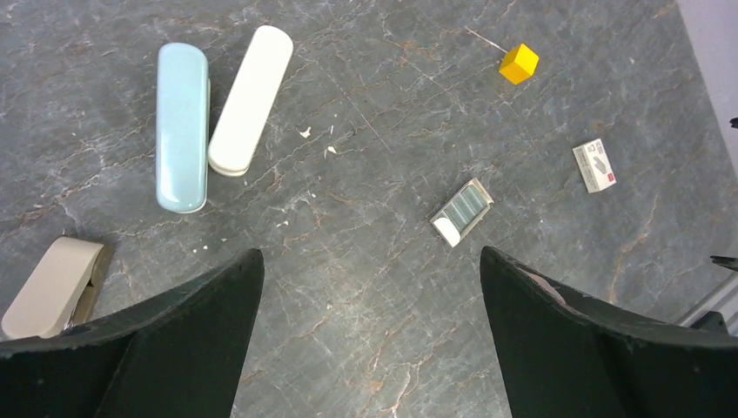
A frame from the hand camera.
(1) Measure the gap from the fingertips to the small box near [590, 156].
Solution: ~36.7cm
(2) Does the end effector have to travel left to line up with the yellow cube? True or false?
Solution: false
(3) The yellow cube: how far in front of the fingers, along the direction the hand points?
Solution: ~27.0cm
